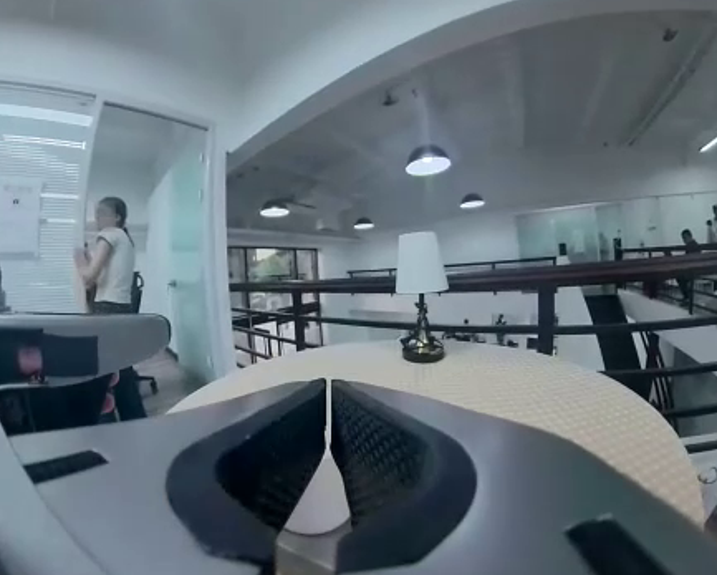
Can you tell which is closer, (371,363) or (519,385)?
(519,385)

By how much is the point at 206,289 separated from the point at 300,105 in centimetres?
145.8

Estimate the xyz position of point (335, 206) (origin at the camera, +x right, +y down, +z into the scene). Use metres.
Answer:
(-0.478, -1.717, 5.054)

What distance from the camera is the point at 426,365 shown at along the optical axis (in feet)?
2.247

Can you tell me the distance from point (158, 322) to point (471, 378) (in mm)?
632

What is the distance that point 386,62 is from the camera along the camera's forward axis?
0.989m

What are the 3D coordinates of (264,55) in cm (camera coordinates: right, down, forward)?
(-78.1, -198.9, 151.5)

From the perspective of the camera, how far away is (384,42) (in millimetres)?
917

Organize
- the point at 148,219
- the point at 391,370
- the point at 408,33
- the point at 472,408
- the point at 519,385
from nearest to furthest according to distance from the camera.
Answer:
the point at 472,408 → the point at 519,385 → the point at 391,370 → the point at 408,33 → the point at 148,219

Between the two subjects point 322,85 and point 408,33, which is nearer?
point 408,33

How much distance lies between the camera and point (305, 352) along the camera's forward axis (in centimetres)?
85.2

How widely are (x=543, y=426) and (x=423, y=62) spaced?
1547mm

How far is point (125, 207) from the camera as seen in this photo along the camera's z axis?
1.204m

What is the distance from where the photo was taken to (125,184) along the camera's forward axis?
1.179 m

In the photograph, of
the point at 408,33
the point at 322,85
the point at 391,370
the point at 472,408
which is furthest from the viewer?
the point at 322,85

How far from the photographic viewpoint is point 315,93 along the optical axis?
1.198 m

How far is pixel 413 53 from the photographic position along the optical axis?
3.057 ft

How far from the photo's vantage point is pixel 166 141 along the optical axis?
1355 millimetres

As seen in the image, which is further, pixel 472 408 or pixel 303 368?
pixel 303 368

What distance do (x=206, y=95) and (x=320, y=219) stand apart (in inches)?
136.44

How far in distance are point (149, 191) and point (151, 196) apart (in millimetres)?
39

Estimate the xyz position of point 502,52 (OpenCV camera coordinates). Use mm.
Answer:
(1597, -2400, 1771)

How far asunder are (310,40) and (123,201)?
1712mm
